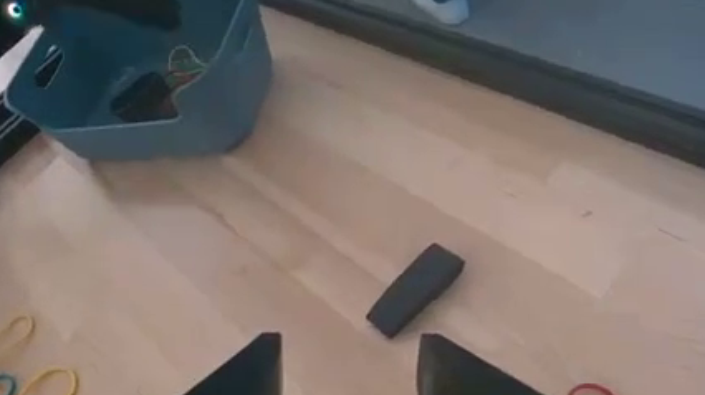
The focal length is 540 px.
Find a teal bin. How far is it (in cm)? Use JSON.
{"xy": [78, 88], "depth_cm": 49.8}
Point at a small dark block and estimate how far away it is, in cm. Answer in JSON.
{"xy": [417, 288], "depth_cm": 29.9}
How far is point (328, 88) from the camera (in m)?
0.432
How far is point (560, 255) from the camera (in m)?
0.300
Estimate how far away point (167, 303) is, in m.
0.375
